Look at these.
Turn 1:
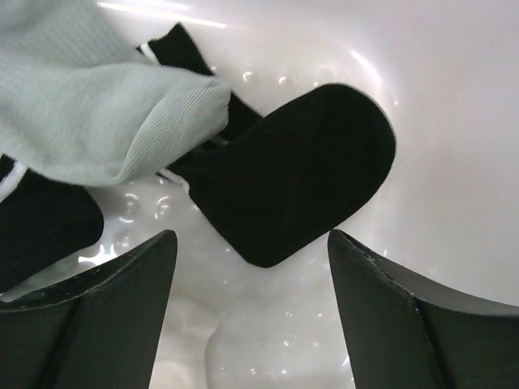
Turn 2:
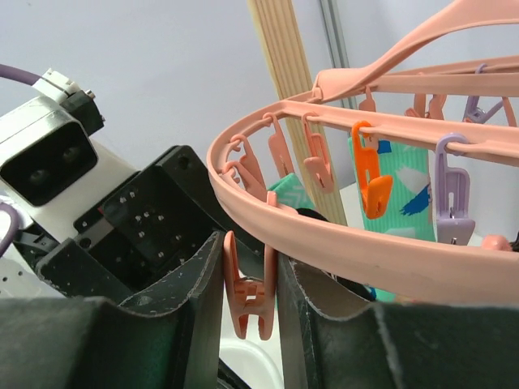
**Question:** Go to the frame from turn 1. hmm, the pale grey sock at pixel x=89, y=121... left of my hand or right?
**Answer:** Left

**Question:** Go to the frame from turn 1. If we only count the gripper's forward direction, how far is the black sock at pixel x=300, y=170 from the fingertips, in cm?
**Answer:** Roughly 2.0cm

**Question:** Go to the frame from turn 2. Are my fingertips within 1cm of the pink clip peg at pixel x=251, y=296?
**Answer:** Nope

